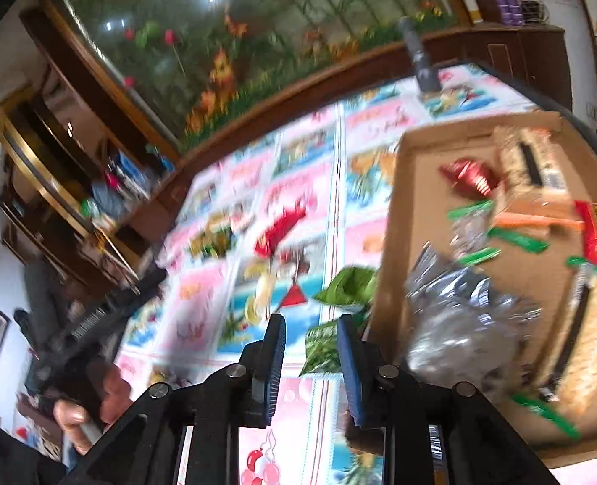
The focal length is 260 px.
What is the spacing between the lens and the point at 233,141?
1.28m

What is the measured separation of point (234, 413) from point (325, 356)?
0.10 meters

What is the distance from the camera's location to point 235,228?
1.282 feet

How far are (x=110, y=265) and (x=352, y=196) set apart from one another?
402.4 centimetres

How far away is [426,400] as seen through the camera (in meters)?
0.07

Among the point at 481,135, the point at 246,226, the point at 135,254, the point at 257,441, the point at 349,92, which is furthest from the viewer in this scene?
the point at 135,254

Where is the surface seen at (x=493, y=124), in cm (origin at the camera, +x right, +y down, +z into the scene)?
(20.2, -12.8, 19.1)

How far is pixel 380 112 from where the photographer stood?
0.40 meters

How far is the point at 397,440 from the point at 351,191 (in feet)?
0.89

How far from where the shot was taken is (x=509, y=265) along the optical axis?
0.14 m

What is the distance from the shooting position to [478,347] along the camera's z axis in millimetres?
91

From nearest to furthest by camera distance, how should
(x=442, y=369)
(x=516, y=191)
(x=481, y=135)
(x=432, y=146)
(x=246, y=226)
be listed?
(x=442, y=369) < (x=516, y=191) < (x=481, y=135) < (x=432, y=146) < (x=246, y=226)

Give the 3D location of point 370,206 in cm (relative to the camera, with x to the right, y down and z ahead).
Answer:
(7.5, -3.8, 26.2)

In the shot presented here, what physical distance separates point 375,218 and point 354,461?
0.699 feet

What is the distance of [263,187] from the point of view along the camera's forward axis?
43.4cm

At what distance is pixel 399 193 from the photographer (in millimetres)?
211

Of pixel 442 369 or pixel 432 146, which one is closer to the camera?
pixel 442 369

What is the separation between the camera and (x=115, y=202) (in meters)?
1.53

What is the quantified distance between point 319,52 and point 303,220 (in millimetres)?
1130

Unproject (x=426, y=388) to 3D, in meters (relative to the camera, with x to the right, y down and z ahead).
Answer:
(0.046, 0.053, 0.075)

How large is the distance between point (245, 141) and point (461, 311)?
135.9 centimetres

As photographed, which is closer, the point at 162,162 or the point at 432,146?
the point at 432,146

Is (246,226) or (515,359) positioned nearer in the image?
(515,359)
